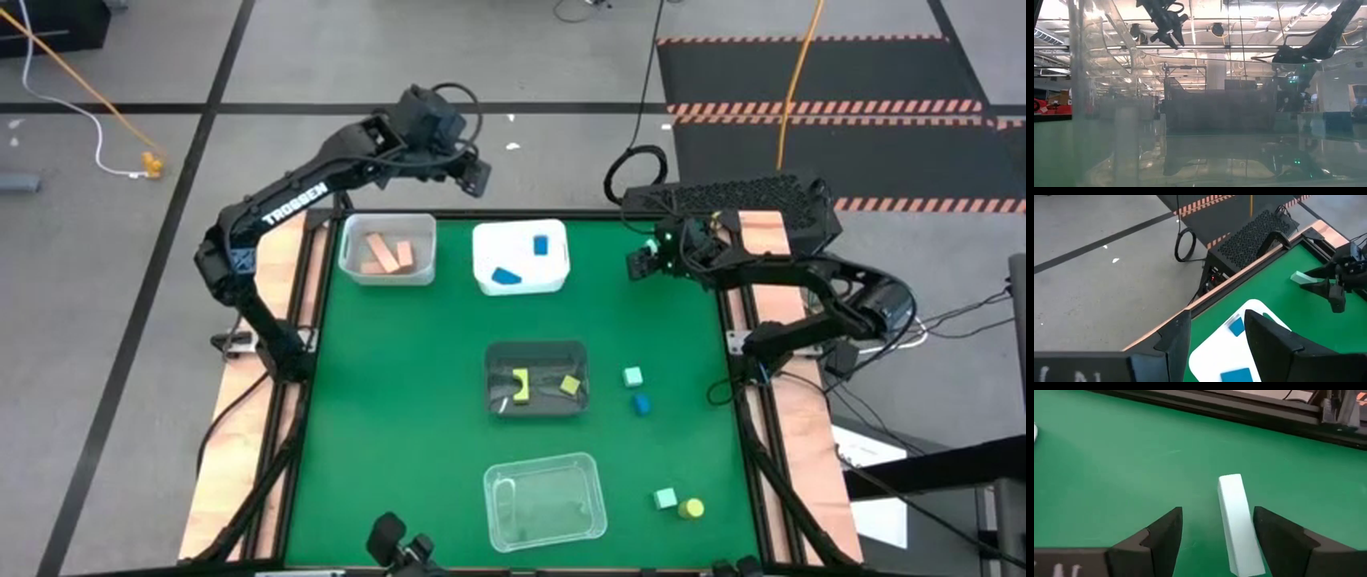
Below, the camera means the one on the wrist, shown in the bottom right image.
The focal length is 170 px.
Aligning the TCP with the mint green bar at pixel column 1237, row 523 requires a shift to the right.
